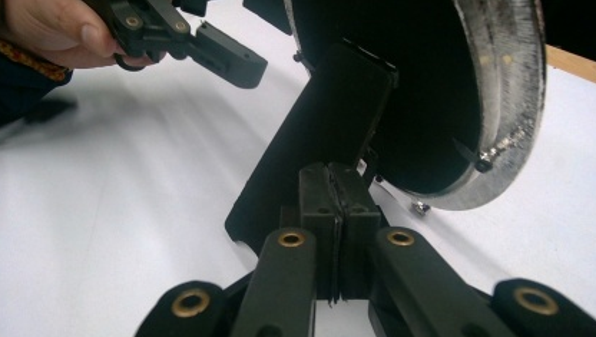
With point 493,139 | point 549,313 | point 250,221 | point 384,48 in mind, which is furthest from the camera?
point 250,221

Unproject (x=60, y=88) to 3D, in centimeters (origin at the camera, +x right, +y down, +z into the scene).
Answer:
(-23.8, -8.0, 31.0)

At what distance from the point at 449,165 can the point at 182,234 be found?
0.516 feet

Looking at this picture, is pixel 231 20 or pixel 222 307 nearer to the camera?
pixel 222 307

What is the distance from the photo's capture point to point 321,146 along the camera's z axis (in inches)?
6.01

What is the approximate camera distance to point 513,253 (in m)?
0.185

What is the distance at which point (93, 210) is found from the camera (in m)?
0.209

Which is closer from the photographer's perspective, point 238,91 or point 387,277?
point 387,277

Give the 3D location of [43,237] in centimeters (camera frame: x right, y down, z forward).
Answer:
(-16.0, 4.3, 19.5)

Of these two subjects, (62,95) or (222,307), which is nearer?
(222,307)

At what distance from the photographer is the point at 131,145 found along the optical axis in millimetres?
253

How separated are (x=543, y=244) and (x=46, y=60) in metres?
0.361

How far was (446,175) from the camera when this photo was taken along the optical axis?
14.4 cm

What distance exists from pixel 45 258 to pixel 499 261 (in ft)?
0.884

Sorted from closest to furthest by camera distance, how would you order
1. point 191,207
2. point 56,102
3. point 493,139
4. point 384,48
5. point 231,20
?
point 493,139
point 384,48
point 191,207
point 56,102
point 231,20

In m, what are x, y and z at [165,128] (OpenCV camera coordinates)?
(-0.114, -0.034, 0.267)

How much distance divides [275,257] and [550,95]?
1.152 feet

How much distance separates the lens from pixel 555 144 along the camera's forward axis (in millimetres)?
249

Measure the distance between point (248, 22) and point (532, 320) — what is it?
438 millimetres

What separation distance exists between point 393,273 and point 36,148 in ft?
0.987

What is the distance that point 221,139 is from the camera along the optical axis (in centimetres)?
25.6

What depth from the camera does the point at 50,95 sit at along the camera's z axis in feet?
0.990

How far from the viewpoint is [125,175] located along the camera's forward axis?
0.754 ft
